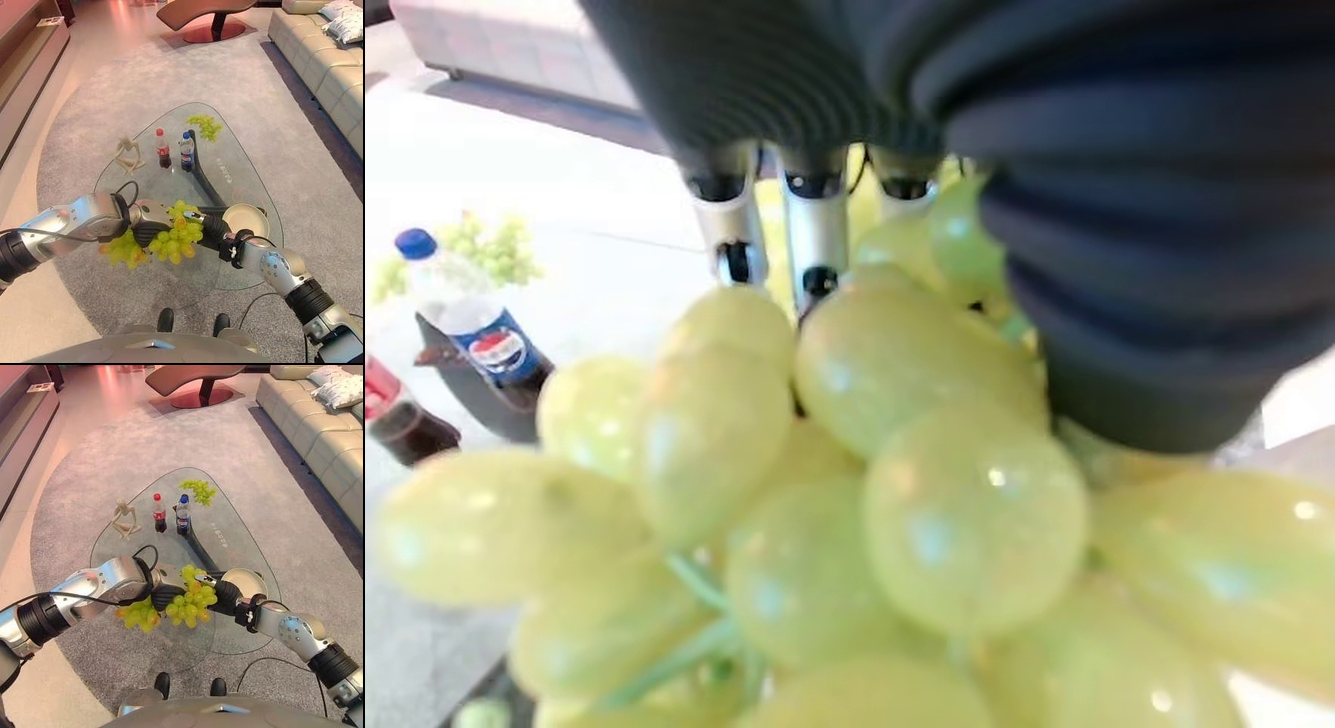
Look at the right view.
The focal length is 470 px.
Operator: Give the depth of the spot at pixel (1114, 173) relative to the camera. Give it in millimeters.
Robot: 47 mm
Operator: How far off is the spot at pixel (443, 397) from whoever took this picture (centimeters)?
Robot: 57.7 cm
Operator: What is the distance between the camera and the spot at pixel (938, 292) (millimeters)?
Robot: 91 mm
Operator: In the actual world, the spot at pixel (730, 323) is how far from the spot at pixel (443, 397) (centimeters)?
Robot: 70.6 cm
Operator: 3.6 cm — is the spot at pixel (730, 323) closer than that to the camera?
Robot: no
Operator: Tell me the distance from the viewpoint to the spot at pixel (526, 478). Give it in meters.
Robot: 0.065 m
